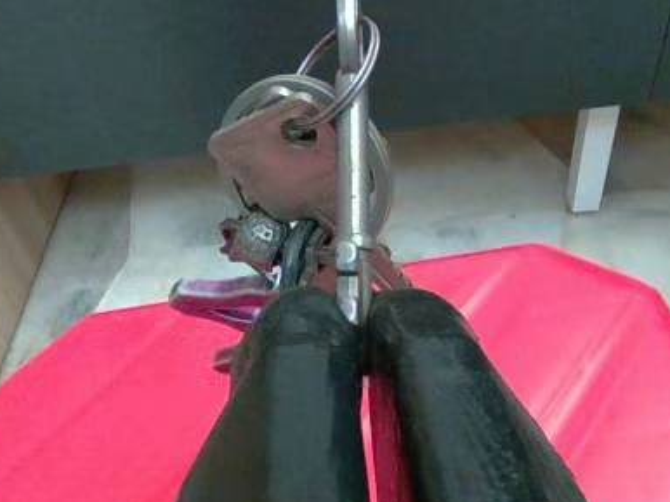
What is the distance between the camera and the spot at pixel (660, 59)?
700 millimeters.

From where this photo was taken, how far away is the spot at pixel (127, 268)?
959 millimeters.

If you measured from the camera, would the spot at pixel (544, 343) or the spot at pixel (624, 257) be closer?
The spot at pixel (544, 343).

How far do you reckon the spot at pixel (660, 59) is from the spot at pixel (544, 343)?
553 millimeters.

Distance to the spot at pixel (606, 108) exceeds distance to the spot at pixel (507, 440) by how much?
752 millimeters.

How far away does the spot at pixel (257, 112) sit from the point where this was shot?
121 millimeters.

how far between the spot at pixel (606, 108) and the spot at pixel (507, 440)
827 millimeters.

Any idea how far the spot at pixel (624, 257) is from the spot at pixel (257, 112)?
822 millimeters.

